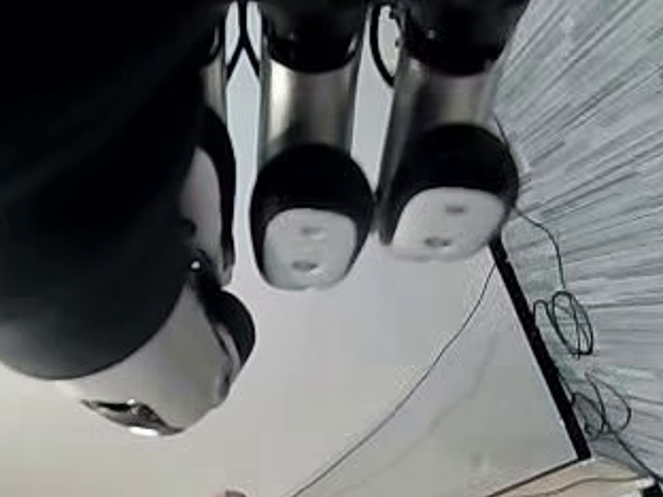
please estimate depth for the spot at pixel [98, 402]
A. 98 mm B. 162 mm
A. 98 mm
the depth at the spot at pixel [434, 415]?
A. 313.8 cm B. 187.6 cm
B. 187.6 cm
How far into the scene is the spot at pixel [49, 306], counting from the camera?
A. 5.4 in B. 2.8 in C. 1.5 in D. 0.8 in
B. 2.8 in
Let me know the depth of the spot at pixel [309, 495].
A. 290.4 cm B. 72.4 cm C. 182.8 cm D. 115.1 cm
C. 182.8 cm
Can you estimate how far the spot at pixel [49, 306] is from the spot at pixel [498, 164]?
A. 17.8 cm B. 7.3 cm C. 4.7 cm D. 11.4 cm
B. 7.3 cm
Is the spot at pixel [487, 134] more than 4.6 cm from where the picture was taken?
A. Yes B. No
A. Yes
